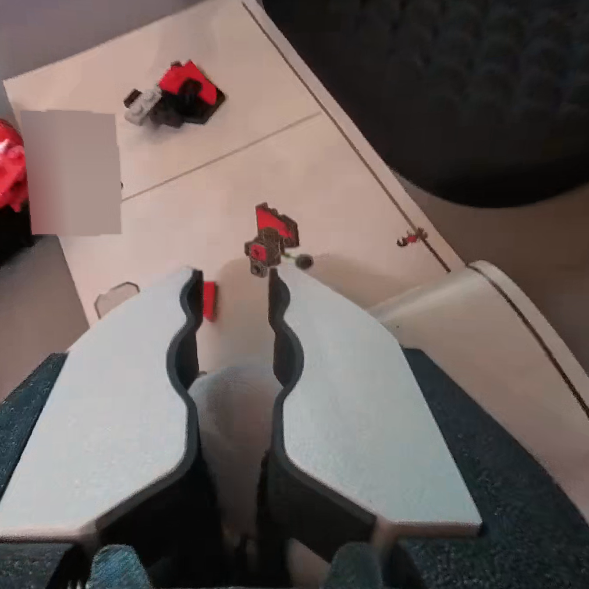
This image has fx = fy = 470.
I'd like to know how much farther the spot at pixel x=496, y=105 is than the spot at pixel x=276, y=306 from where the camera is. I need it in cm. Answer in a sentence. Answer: Depth difference is 5.8 centimetres.
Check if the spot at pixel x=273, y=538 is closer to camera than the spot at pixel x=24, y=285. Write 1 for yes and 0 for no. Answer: 1
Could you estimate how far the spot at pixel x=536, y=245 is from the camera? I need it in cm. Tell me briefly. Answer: About 17.5 centimetres from the camera.
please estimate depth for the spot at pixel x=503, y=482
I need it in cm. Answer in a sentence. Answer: The depth is 7.3 centimetres.
